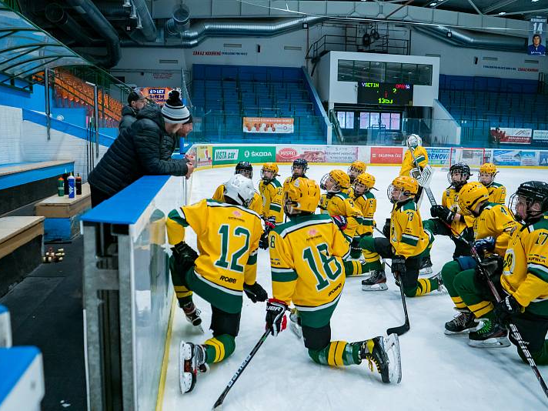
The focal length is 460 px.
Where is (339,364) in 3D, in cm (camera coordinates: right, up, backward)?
(40, -96, -283)

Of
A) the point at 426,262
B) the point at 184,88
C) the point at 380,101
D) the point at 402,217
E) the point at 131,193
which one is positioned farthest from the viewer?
the point at 380,101

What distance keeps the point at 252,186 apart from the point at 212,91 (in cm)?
2350

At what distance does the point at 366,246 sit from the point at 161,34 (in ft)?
72.9

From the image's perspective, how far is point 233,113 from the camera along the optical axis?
62.4 ft

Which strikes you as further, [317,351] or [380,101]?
[380,101]

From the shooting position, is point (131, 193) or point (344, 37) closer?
point (131, 193)

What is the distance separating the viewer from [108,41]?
2033 cm

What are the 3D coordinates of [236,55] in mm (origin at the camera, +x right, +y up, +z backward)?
(-2147, 8598, -26671)

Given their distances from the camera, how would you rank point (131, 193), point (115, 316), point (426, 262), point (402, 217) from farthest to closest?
point (426, 262), point (402, 217), point (131, 193), point (115, 316)

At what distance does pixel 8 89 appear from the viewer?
7859mm

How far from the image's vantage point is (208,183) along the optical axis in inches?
470

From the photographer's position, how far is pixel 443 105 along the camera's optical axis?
2745 centimetres

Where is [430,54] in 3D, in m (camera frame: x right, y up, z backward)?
(9.43, 9.11, -28.18)

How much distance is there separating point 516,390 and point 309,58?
2647 centimetres

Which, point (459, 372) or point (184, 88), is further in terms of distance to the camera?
point (184, 88)

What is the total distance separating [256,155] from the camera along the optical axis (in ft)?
59.6

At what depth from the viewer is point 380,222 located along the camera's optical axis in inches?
307

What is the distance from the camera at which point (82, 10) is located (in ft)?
48.8

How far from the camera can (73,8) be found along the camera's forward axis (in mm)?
14817

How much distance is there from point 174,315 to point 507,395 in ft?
7.77

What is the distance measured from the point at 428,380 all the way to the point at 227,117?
1661 centimetres

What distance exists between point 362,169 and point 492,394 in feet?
11.7
